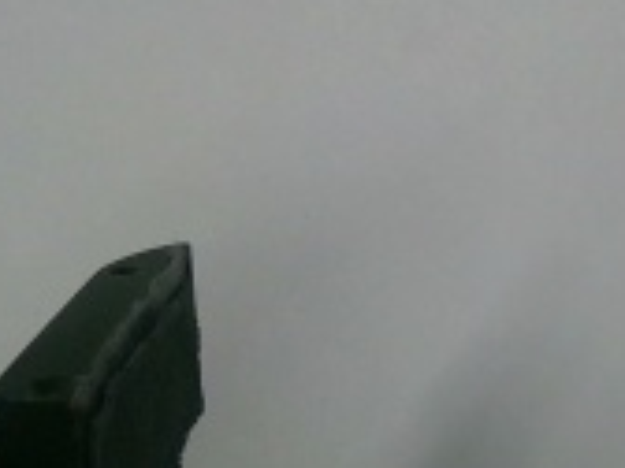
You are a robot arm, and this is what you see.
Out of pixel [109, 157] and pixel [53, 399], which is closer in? pixel [53, 399]
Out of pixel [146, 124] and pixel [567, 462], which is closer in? pixel [567, 462]
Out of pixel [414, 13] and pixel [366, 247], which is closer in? pixel [366, 247]
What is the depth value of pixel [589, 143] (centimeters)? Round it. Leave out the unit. 21
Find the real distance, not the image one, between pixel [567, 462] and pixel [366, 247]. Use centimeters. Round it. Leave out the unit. 7
